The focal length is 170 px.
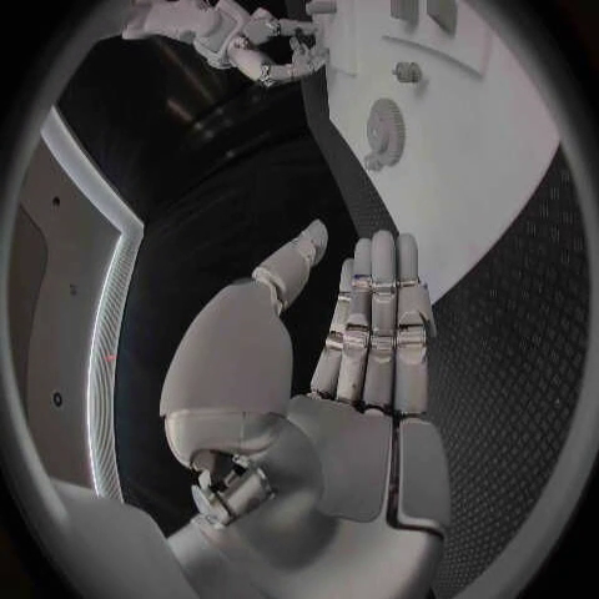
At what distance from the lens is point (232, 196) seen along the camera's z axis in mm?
1048

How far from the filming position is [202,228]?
1014mm

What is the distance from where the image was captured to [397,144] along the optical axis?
124 millimetres

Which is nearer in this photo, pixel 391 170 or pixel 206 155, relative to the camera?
pixel 391 170

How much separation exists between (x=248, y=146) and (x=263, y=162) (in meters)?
0.187

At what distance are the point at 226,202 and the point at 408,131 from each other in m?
1.200

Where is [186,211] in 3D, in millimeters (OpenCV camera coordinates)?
(-954, -583, 1131)

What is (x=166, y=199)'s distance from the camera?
115.5 cm

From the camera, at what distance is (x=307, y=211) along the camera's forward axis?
887 millimetres

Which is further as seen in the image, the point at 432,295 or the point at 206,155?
the point at 206,155

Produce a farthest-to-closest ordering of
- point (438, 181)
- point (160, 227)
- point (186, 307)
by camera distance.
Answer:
point (160, 227), point (186, 307), point (438, 181)

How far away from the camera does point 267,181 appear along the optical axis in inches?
40.12

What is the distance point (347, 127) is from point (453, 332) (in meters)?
0.297

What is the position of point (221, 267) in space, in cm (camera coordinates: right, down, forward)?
(-45.1, -14.3, 87.6)

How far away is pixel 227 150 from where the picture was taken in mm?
1049

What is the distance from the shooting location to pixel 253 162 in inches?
44.03

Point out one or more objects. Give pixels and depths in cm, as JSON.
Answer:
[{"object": "gear", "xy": [384, 125], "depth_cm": 12.2}]

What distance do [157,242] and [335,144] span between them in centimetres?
152.8
